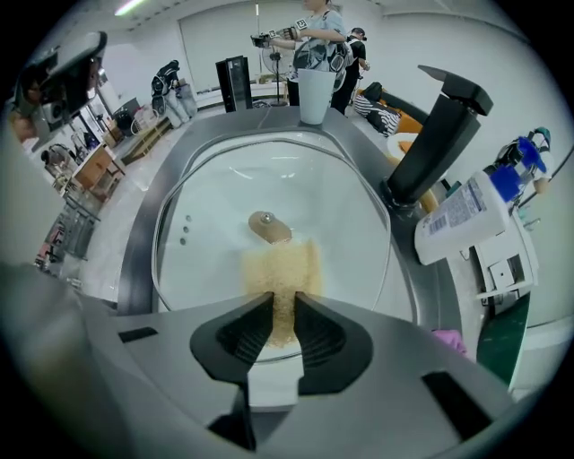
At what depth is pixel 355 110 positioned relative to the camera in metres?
2.349

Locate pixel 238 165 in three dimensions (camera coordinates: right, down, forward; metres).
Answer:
(-0.088, -0.111, 0.224)

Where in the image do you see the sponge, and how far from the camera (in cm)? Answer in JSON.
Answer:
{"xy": [282, 274], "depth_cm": 10.5}

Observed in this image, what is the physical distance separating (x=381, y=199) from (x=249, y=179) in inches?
8.37

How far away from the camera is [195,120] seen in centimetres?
227.3

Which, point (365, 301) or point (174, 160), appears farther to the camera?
point (174, 160)

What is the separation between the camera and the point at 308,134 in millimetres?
273

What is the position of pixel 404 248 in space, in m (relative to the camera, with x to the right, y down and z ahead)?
(0.159, 0.030, 0.147)

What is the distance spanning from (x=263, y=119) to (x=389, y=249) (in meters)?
0.395

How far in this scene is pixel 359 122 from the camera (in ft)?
6.939

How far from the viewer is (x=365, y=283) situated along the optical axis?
0.140 metres

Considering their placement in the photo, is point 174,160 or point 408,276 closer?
point 408,276

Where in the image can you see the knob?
(266, 226)

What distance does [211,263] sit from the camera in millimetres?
146

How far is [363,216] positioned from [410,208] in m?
0.088

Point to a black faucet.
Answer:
(435,134)

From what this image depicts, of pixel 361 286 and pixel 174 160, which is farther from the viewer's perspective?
pixel 174 160

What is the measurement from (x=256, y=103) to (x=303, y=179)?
3213 mm

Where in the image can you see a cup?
(314, 94)

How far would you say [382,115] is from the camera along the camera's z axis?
1739 millimetres

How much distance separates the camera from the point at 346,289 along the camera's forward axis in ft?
0.458

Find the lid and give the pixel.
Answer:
(224, 197)
